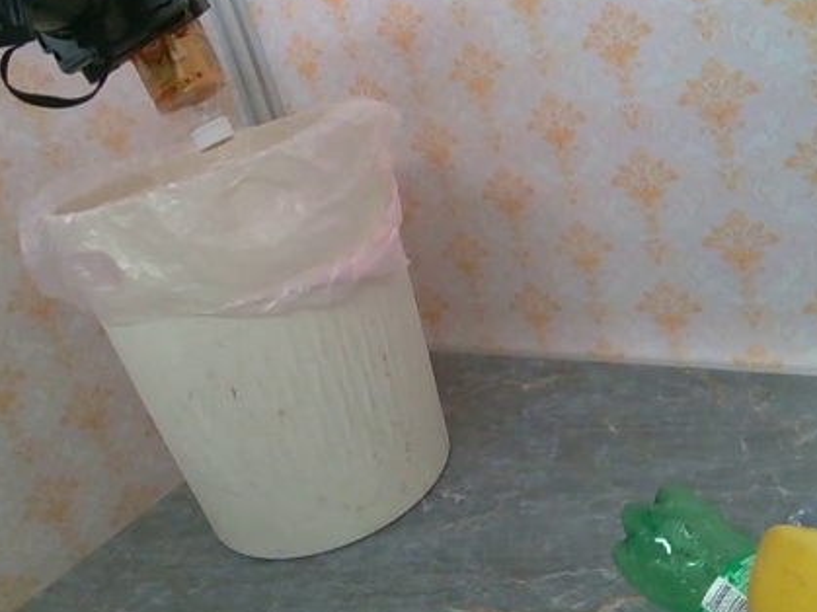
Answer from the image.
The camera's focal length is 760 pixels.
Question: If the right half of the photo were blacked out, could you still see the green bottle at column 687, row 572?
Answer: no

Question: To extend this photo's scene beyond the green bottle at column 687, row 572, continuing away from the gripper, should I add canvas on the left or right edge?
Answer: right

